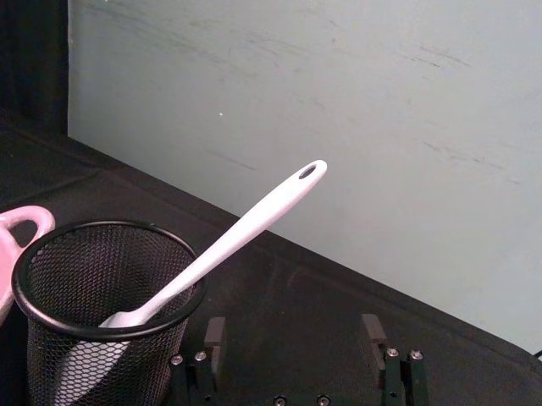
Estimate the distance from the camera to the point at (170,137). Answer in inches. Just the number.
=> 30.6
So how far is the point at (458,384) from the point at (395,176)? Answer in inches. Just the number.
=> 16.3
between the point at (164,213) and the point at (458,384) which is further from camera
=> point at (164,213)
What is the distance between the camera and the point at (95,343)? Answer in inches. Just the number.
=> 5.6
hey which is further back, the point at (395,176) or the point at (125,112)
=> point at (125,112)
For this image, determine the depth of the point at (118,168). Answer in inches. Just the number.
=> 17.8
